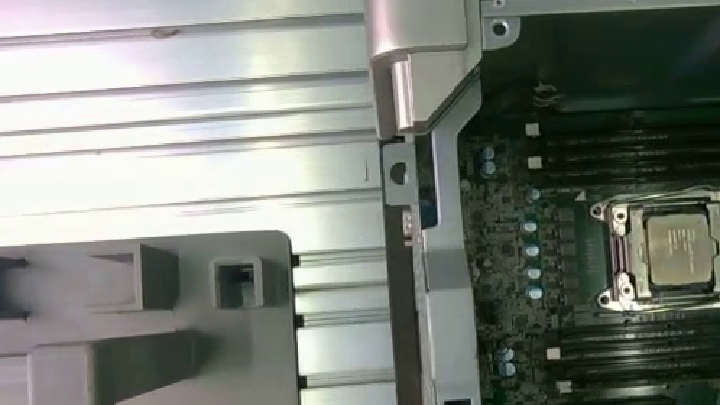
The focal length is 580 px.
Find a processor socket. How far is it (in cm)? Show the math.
Location: (675, 242)
Edge pixels: (669, 193), (678, 310)
Size in the image = sqrt((678 - 669)^2 + (310 - 193)^2) = 117 px
True size ≈ 7.3 cm
Distance = focal length * true size / size in the image = 580 * 7.3 / 117 = 36.2 cm
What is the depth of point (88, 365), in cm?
22.7
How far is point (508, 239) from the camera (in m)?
0.359
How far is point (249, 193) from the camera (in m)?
0.376
